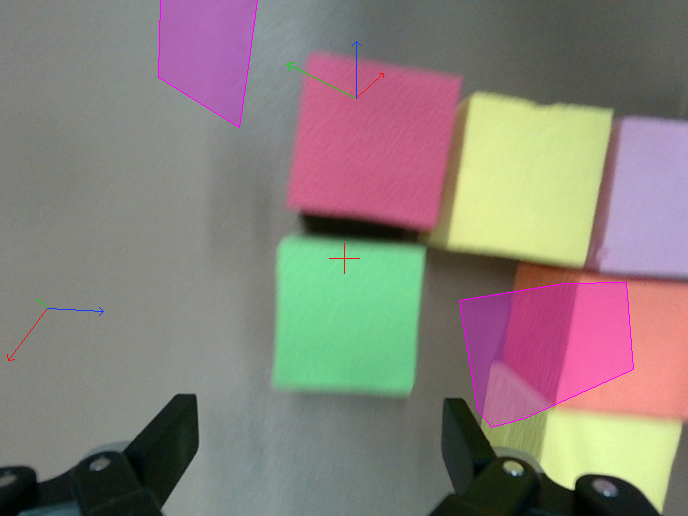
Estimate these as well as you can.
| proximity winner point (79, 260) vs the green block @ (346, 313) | The green block @ (346, 313). |
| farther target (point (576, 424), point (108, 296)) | Point (108, 296). |
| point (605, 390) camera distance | 17.8 cm. |
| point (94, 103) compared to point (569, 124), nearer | Point (569, 124). |
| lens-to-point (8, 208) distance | 21.5 cm. |
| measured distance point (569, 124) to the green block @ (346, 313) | 11.7 cm. |
